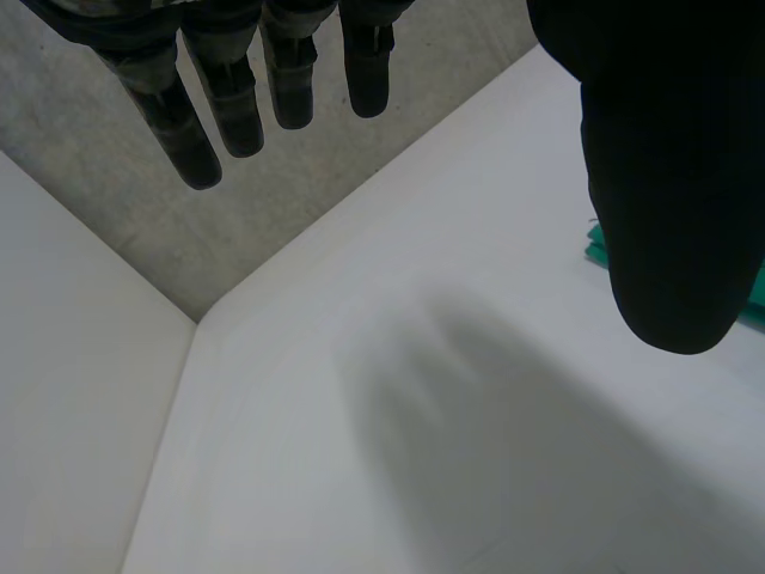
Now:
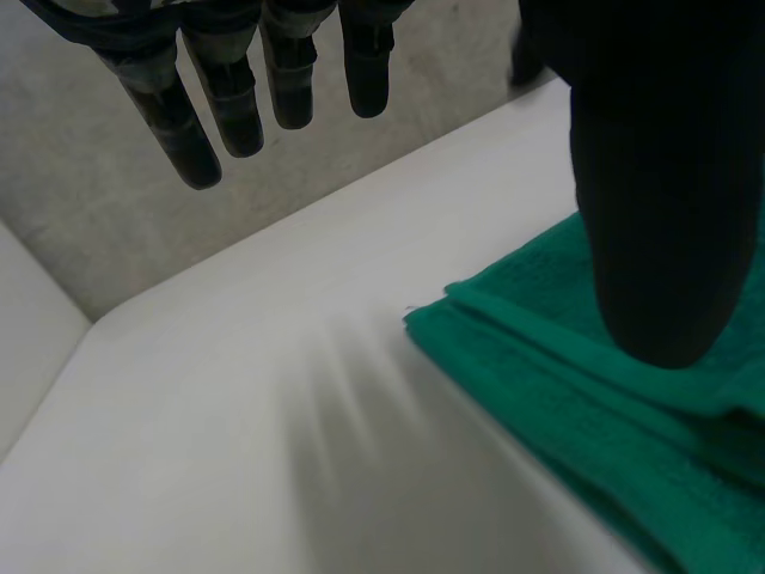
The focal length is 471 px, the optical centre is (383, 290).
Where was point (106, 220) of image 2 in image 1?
[191, 217]
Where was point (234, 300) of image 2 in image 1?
[342, 271]
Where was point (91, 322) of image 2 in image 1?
[195, 322]
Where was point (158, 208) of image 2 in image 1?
[238, 196]
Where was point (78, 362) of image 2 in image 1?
[194, 362]
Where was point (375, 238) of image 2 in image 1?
[488, 173]
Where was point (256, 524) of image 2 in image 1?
[476, 507]
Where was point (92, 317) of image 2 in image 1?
[195, 318]
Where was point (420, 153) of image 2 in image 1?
[500, 81]
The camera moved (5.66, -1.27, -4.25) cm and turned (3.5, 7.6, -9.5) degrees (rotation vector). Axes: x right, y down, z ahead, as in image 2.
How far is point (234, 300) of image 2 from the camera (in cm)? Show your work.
In image 1: (342, 271)
Lens distortion: small
With the camera's turn undone = (342, 271) rotated by (-3.5, -7.6, 9.5) degrees = (280, 288)
Disparity in x = 280 - 234 = 46 px
Pixels from centre = 280 - 383 = -103 px
Depth = (focal length * move right - pixels from centre * move ahead) / disparity = (471 * 5.66 - (-103) * (-4.25)) / 46 = (2665.86 - 437.75) / 46 = 2228.11 / 46 = 48.4 cm
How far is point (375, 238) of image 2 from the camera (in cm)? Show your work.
In image 1: (488, 173)
Lens distortion: small
With the camera's turn undone = (488, 173) rotated by (-3.5, -7.6, 9.5) degrees = (438, 218)
Disparity in x = 438 - 375 = 63 px
Pixels from centre = 438 - 383 = 55 px
Depth = (focal length * move right - pixels from centre * move ahead) / disparity = (471 * 5.66 - 55 * (-4.25)) / 63 = (2665.86 - (-233.75)) / 63 = 2899.61 / 63 = 46.0 cm
